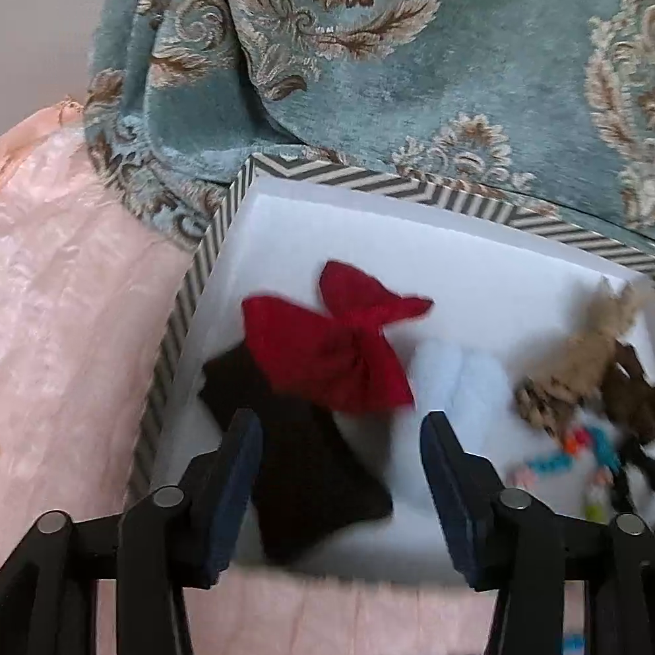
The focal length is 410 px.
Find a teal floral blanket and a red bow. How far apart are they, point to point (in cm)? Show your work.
Teal floral blanket: at (642, 68), depth ≈ 20.3 cm
Red bow: at (338, 362), depth ≈ 17.5 cm
Gap across the image ≈ 32.3 cm
Depth gap = 20.3 - 17.5 = 2.8 cm
Distance = √(gap across the image² + depth gap²) = √(32.3² + 2.8²) = 32.4 cm
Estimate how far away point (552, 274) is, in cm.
26.6
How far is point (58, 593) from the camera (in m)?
0.047
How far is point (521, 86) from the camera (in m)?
0.235
